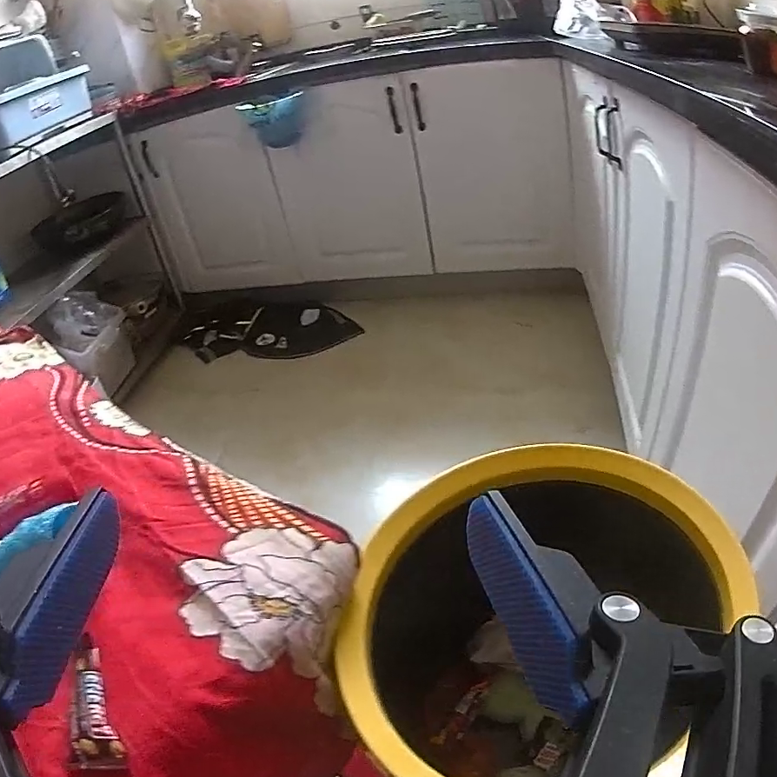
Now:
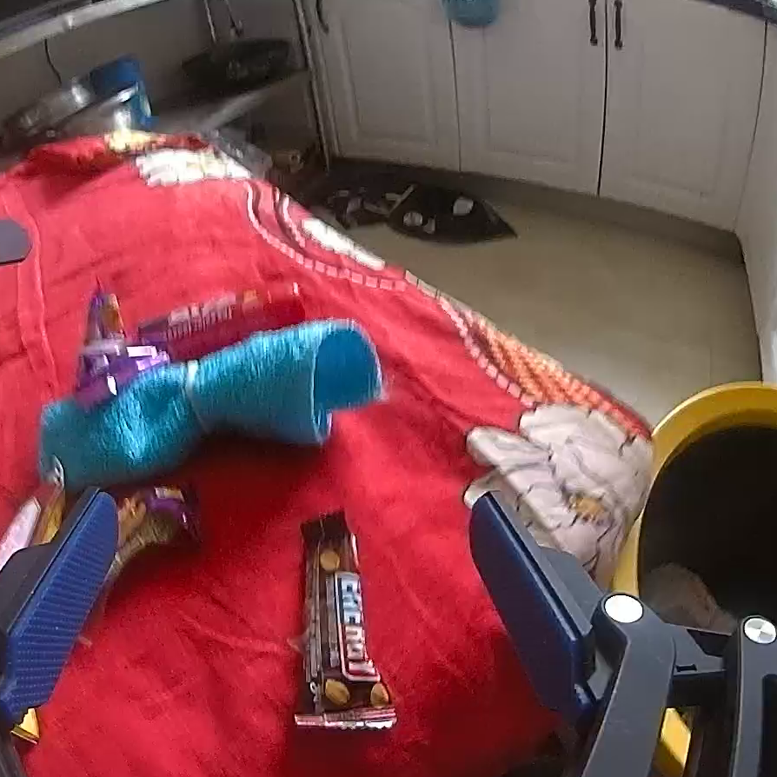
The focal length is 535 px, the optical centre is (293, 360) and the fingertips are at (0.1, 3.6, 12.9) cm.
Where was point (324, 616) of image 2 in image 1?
[77, 699]
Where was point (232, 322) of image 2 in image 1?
[25, 504]
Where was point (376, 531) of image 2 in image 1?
[115, 642]
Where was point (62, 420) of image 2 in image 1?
out of view
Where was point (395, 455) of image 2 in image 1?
[134, 587]
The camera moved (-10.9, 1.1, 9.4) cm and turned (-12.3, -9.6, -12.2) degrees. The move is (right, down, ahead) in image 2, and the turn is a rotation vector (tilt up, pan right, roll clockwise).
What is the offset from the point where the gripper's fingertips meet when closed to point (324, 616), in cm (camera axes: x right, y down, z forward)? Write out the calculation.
In image 1: (77, 699)
Lens distortion: too large to triangulate
Depth ≈ 16.8 cm
Right of the camera ≈ 1.0 cm
Down from the camera ≈ 8.8 cm
Offset = (right, down, depth) - fingertips = (1.0, 8.8, 16.8) - (0.1, 3.6, 12.9) = (0.9, 5.2, 3.9) cm
If I closed now, would that point be between the fingertips? no
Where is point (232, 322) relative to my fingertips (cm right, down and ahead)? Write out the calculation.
In image 1: (25, 504)
Lens distortion: too large to triangulate
Depth ≈ 28.2 cm
Right of the camera = (x - centre x) * depth / focal length = (232 - 293) * 28.2 / 535 = -3.2 cm
Down from the camera = (y - centre y) * depth / focal length = (322 - 360) * 28.2 / 535 = -2.0 cm
Offset = (right, down, depth) - fingertips = (-3.2, -2.0, 28.2) - (0.1, 3.6, 12.9) = (-3.3, -5.6, 15.3) cm
If I closed now, would that point be between the fingertips? no
